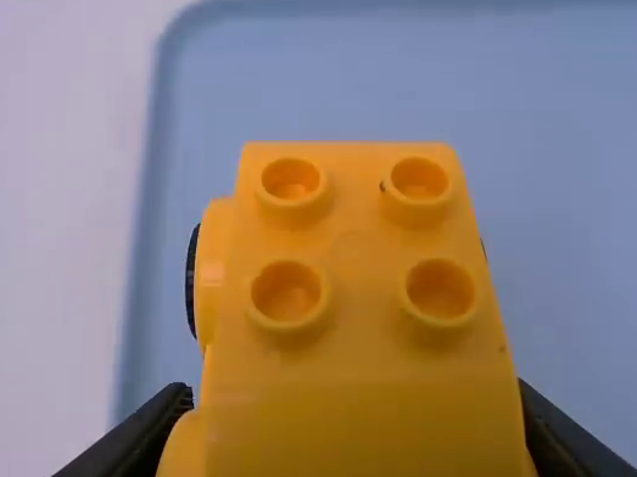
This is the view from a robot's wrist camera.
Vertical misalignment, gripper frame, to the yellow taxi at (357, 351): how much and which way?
0.029 metres up.
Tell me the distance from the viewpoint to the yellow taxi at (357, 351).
0.066 metres.
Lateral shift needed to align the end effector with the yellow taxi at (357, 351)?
0.002 metres right.
